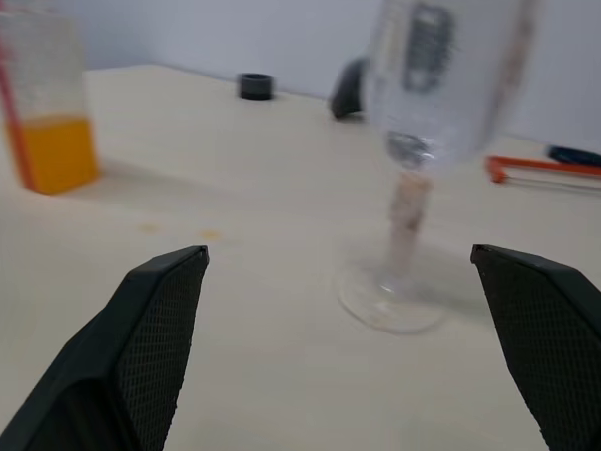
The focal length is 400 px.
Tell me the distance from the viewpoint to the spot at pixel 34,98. roughly 28 cm
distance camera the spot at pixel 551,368 roughly 7 cm
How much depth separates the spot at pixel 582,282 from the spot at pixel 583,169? roughly 42 cm
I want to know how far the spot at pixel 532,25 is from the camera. roughly 16 cm
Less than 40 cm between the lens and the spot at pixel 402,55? yes
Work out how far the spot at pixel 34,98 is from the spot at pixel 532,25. roughly 32 cm
